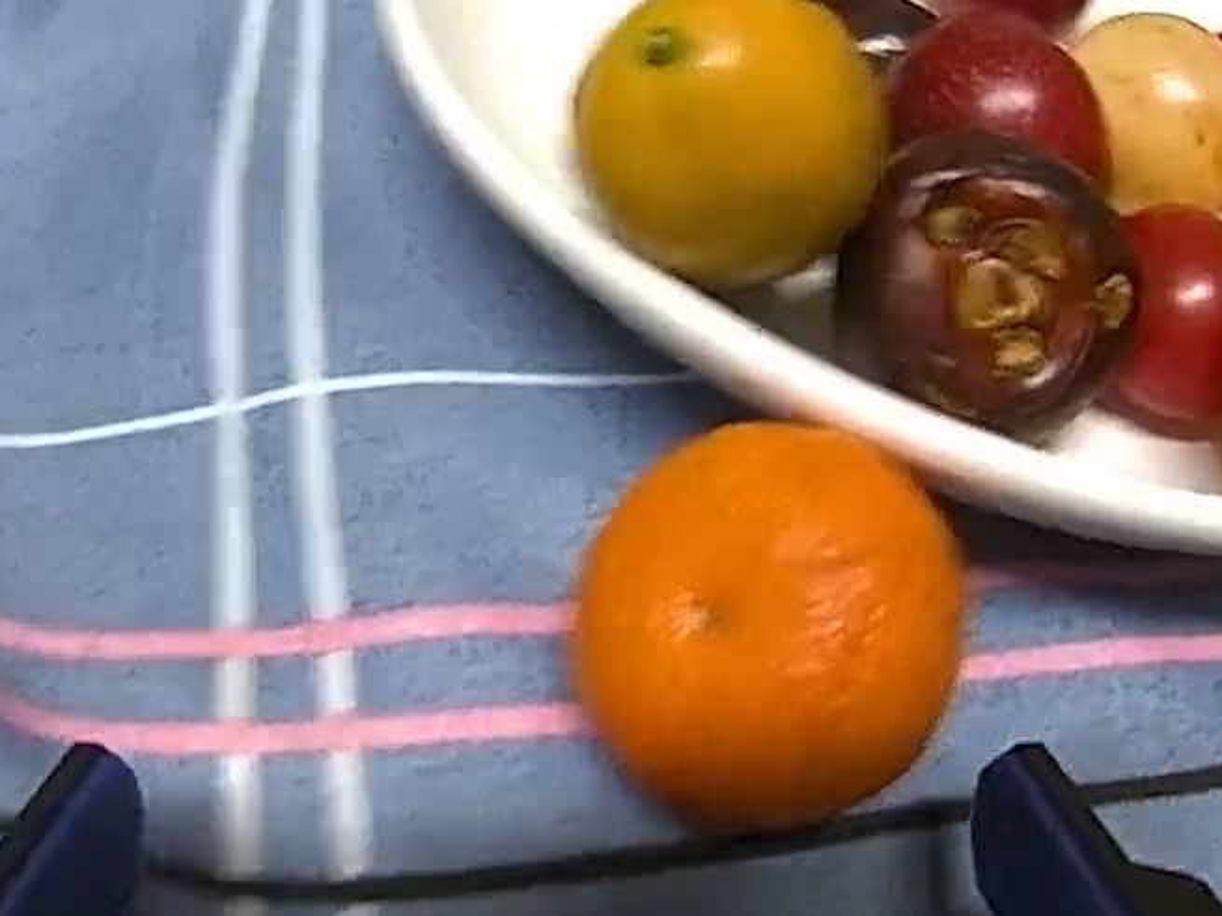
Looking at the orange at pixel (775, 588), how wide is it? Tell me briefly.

For the orange at pixel (775, 588), the width is 4.2 centimeters.

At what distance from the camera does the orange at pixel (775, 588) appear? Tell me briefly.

The z-distance from the camera to the orange at pixel (775, 588) is 11.3 centimeters.

